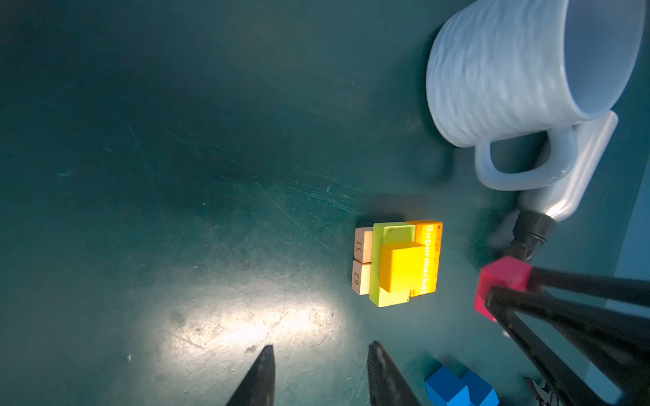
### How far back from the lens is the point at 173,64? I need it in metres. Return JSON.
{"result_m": 0.127}

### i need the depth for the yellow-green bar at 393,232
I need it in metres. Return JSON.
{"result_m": 0.170}

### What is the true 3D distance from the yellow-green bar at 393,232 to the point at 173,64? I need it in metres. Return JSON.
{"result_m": 0.169}

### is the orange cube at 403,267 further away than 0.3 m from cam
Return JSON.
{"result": false}

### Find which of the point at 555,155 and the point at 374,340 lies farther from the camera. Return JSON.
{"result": "point at 374,340"}

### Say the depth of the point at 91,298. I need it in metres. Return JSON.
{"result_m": 0.131}

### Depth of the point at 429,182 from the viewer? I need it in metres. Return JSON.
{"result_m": 0.211}

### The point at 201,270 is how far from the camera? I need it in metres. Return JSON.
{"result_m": 0.150}

